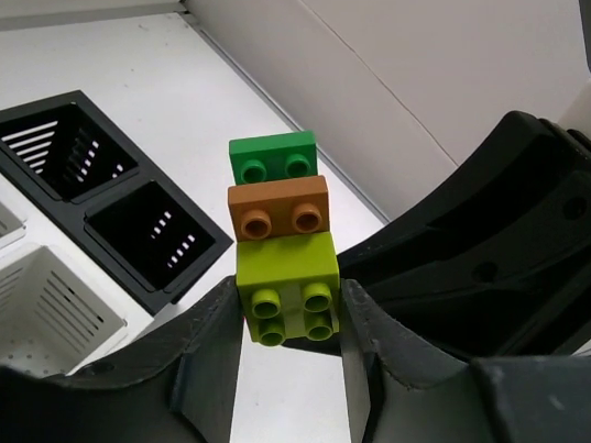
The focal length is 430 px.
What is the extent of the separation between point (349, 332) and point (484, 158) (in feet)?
0.316

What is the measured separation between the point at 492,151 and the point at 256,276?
0.326 feet

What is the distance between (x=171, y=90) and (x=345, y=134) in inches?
13.34

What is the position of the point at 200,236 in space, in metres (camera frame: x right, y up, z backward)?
(-0.082, -0.014, -0.378)

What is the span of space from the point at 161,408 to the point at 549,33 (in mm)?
757

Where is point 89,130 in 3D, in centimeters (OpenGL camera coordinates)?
(-17.6, 7.8, -37.5)

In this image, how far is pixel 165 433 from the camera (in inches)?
2.61

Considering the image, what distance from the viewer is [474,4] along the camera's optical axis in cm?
65.8

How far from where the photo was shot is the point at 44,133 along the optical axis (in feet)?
1.206

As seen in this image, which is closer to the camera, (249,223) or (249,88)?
(249,223)

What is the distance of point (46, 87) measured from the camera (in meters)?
0.526

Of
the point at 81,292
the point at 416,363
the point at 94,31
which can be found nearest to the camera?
the point at 416,363

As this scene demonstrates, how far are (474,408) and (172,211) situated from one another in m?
0.368

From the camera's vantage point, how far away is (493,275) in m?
0.143

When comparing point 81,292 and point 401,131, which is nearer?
point 81,292

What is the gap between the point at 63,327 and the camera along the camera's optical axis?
0.329m

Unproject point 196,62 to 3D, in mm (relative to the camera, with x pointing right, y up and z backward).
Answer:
(-167, 268, -739)

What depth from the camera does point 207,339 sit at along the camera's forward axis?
0.094 metres

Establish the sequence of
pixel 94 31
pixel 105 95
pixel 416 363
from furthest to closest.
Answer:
pixel 94 31 → pixel 105 95 → pixel 416 363

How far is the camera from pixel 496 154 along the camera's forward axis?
0.517 ft

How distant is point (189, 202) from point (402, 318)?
261 millimetres

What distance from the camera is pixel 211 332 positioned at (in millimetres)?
97

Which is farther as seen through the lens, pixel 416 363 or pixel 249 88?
pixel 249 88
